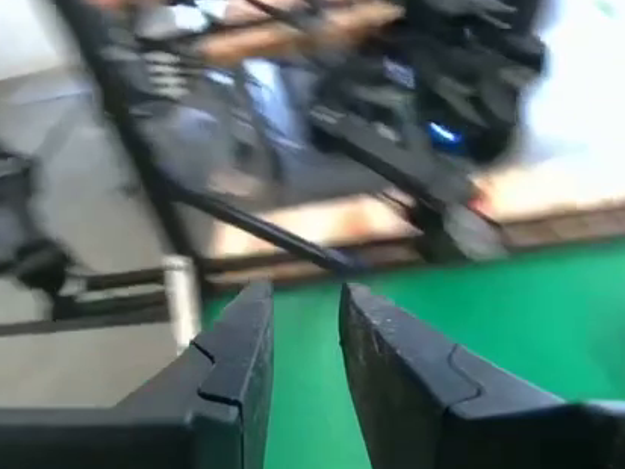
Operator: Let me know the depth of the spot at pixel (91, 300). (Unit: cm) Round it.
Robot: 83
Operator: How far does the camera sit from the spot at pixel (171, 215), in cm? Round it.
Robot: 66
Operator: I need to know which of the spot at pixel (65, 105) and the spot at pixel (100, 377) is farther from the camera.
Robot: spot at pixel (65, 105)
